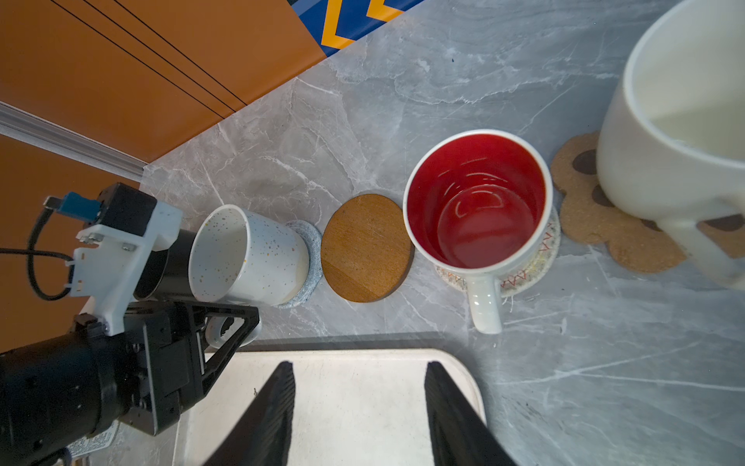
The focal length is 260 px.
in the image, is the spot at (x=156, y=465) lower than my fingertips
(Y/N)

Y

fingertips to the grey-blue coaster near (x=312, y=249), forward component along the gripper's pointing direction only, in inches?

8.2

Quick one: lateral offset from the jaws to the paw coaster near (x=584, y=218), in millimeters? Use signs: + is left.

-166

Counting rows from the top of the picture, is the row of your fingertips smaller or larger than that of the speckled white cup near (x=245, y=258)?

larger

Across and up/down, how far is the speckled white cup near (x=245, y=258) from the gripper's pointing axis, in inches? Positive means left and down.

3.9, 1.5

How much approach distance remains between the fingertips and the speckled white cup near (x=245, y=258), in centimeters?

12.9

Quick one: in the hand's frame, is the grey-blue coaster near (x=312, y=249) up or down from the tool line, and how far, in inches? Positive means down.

3.1

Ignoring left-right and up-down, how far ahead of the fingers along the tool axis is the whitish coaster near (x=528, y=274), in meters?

0.101

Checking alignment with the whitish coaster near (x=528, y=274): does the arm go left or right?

right

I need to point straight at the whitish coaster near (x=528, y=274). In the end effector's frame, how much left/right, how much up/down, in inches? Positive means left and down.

-5.1, 1.4

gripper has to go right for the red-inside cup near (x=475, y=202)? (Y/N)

Y

